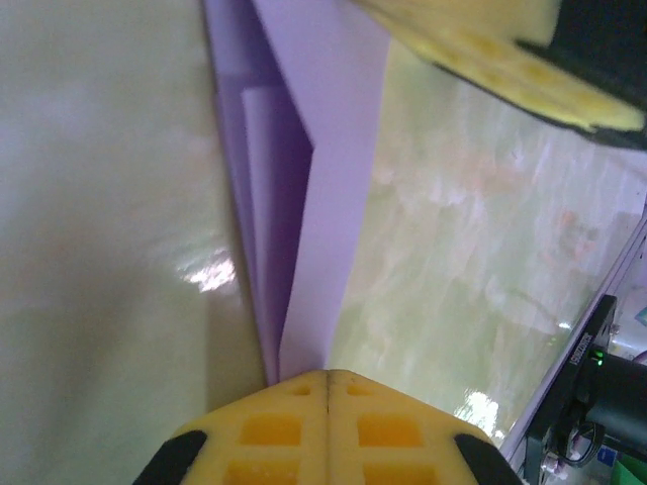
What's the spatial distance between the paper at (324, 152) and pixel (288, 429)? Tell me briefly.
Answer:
That's roughly 5.4 cm.
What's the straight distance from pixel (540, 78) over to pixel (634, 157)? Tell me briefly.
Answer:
37.6 cm
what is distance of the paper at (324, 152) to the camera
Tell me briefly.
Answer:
It's about 8.2 cm away.
